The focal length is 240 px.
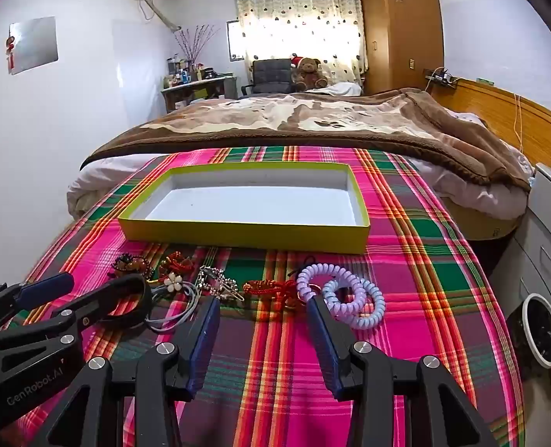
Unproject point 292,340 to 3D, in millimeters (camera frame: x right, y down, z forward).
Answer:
(13, 83, 156)

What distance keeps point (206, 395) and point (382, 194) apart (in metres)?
0.317

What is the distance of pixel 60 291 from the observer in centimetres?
12.6

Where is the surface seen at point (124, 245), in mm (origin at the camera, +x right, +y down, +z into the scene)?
(-186, 25, 251)

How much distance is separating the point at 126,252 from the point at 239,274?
0.475 feet

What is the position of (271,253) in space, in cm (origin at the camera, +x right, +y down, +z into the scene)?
(-0.4, 2.9, 23.2)

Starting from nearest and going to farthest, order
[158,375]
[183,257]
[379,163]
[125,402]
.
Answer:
[158,375] < [125,402] < [183,257] < [379,163]

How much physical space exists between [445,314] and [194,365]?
200 mm

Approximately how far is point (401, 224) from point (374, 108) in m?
1.409

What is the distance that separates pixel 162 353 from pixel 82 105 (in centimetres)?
187.8

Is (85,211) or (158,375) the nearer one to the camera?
(158,375)

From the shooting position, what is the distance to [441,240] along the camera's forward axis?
233mm

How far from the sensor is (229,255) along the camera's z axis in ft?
0.765

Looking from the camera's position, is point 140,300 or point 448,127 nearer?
point 140,300

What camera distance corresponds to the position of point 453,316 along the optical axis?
155 mm

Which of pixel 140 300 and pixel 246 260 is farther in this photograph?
pixel 246 260

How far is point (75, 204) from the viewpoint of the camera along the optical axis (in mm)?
661

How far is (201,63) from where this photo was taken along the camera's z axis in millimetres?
2260

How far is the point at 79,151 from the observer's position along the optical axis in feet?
3.826

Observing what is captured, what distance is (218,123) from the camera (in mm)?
965

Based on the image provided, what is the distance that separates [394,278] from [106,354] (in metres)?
0.261

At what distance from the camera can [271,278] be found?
20.6cm

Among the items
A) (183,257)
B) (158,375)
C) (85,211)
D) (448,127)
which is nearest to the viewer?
(158,375)
